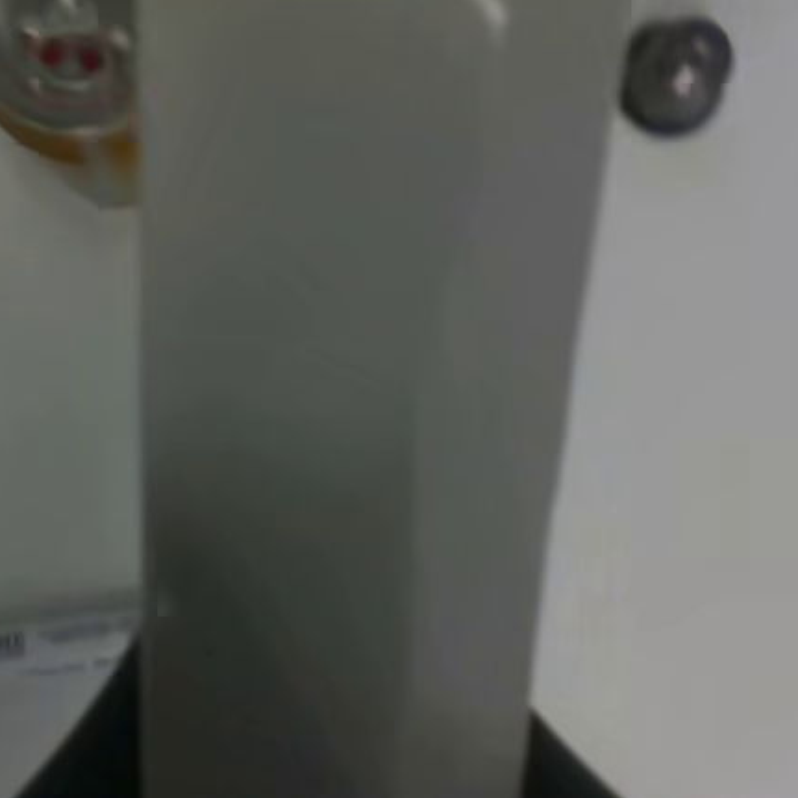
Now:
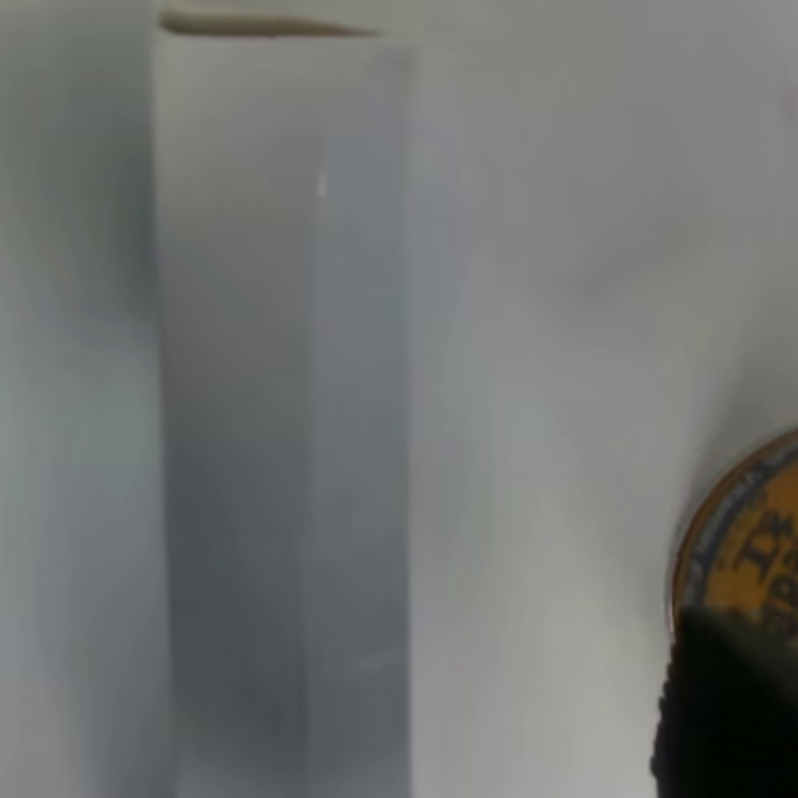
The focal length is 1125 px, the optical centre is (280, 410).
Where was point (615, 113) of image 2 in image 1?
out of view
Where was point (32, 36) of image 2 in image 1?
out of view
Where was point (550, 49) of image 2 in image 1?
out of view
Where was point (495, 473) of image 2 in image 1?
out of view
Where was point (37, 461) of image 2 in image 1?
out of view
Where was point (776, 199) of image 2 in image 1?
out of view
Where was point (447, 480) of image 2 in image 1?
out of view
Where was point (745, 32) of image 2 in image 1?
out of view
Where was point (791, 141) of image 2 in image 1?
out of view
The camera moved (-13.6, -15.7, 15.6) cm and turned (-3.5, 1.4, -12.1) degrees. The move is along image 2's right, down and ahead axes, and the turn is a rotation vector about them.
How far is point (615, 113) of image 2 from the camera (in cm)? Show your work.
In image 1: out of view, so can't triangulate
Estimated depth ≈ 19.0 cm
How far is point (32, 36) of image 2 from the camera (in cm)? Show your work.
In image 1: out of view, so can't triangulate
Estimated depth ≈ 18.4 cm
